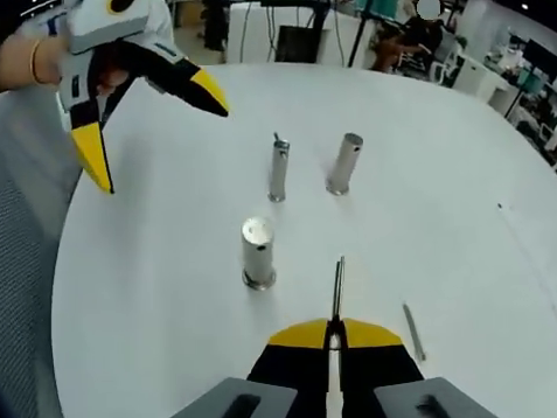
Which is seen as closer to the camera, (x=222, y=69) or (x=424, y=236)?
(x=424, y=236)

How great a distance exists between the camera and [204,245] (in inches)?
8.13

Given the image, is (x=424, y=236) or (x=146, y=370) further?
(x=424, y=236)

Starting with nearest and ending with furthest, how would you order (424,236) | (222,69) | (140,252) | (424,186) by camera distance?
(140,252) → (424,236) → (424,186) → (222,69)

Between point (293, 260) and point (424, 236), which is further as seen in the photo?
point (424, 236)

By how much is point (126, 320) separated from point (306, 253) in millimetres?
165

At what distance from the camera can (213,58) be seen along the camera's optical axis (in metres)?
2.467

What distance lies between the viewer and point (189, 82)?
0.182 metres

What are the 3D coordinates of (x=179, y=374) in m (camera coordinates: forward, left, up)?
(0.138, 0.077, -0.115)

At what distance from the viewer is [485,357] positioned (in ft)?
0.451

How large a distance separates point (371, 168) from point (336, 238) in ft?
0.394

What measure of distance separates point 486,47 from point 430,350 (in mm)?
5594

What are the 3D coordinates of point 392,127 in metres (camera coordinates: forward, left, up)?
(0.364, -0.186, 0.138)

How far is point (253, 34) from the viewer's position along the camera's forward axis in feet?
5.354

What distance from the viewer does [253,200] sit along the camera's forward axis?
0.794ft

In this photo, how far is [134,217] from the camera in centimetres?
21.8

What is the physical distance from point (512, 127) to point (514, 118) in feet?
10.981

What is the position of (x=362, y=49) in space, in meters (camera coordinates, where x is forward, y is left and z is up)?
(1.728, -0.663, 1.392)

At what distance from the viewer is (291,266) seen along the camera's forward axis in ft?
0.656

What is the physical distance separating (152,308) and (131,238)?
72mm

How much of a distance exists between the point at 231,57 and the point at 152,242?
206.8 centimetres

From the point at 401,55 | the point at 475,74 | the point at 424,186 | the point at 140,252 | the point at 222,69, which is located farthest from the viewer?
the point at 475,74

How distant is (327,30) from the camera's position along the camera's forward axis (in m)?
1.603
